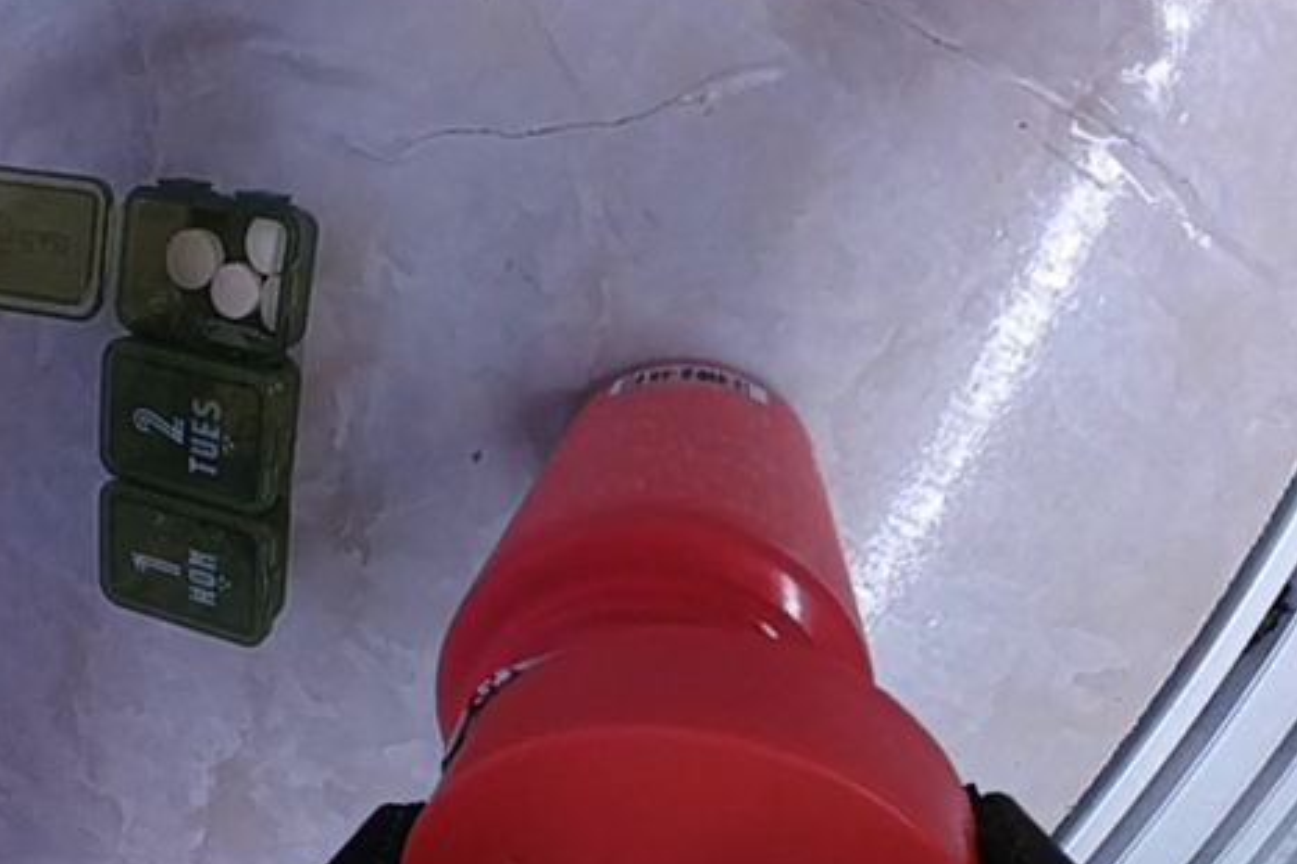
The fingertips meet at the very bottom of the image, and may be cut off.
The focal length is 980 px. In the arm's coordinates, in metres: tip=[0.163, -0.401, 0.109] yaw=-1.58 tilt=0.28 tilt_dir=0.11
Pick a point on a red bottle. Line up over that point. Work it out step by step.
Red bottle: at (687, 826)
Going straight down, the gripper lands at: (692, 848)
Error right in the picture ≈ 0.000 m
Error up in the picture ≈ 0.020 m
Picture right, in the arm's axes = (cos(yaw), sin(yaw)) = (cos(-1.58), sin(-1.58)) = (-0.009, -1.000)
Picture up, in the arm's axes = (-sin(yaw), cos(yaw)) = (1.000, -0.009)
Move = error right * picture right + error up * picture up = 0.000 * (-0.009, -1.000) + 0.020 * (1.000, -0.009) = (0.020, 0.000) m
Target = tip + move = (0.163, -0.401) + (0.020, 0.000) = (0.183, -0.401) m
Length of the move = sqrt(0.020^2 + 0.000^2) = 0.02000 m
Lined up to begin with (within 0.02 m)? 0.02000 >= 0.02, so no
